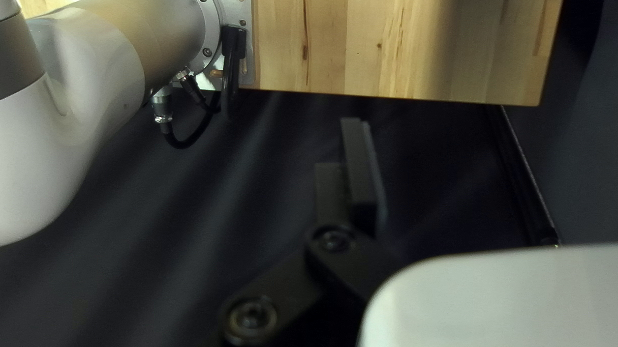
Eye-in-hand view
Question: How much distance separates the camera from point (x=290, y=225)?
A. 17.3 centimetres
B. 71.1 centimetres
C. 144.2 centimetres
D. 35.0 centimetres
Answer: B

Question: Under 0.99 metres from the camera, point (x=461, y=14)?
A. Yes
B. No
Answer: A

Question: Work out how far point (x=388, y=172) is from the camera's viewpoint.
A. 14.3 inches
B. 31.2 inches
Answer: B

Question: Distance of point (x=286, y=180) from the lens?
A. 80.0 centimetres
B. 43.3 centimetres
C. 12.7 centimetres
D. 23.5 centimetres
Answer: A

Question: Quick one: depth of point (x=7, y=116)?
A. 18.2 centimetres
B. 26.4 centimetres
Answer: B

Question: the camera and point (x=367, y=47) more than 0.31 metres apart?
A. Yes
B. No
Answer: A

